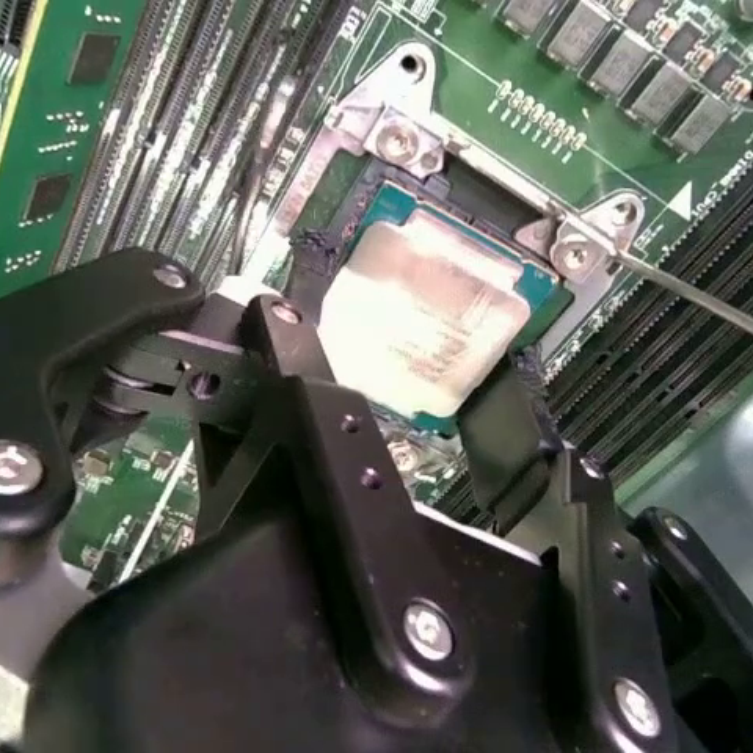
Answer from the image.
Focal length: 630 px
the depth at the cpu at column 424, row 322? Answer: 13.8 cm
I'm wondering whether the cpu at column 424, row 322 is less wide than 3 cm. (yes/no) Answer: no
